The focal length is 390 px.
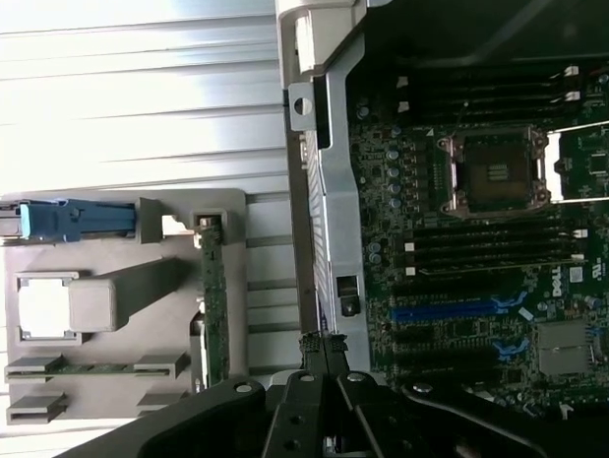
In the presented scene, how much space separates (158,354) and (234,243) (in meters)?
0.123

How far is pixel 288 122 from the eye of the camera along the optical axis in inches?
13.20

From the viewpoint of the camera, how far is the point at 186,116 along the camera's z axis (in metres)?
0.350

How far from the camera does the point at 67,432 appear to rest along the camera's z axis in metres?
0.356

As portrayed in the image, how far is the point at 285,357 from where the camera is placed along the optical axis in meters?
0.358

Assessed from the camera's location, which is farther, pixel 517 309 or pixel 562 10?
pixel 517 309

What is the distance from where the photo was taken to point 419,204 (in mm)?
334

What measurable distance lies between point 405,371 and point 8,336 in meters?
0.362

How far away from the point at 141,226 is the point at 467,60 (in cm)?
30.4

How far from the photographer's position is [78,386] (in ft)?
1.142

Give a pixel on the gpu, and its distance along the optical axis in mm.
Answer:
(214, 305), 292 mm

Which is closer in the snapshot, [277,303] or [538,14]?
[538,14]

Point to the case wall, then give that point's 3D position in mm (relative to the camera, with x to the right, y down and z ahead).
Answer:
(323, 192), at (9, -18, 188)

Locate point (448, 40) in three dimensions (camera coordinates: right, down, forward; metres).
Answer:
(0.108, -0.141, 0.292)

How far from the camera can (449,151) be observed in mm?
336

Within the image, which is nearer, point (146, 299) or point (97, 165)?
point (146, 299)

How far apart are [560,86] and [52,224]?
392mm

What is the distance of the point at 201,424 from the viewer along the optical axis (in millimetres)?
84

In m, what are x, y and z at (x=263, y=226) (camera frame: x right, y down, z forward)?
(-0.038, -0.003, 0.354)
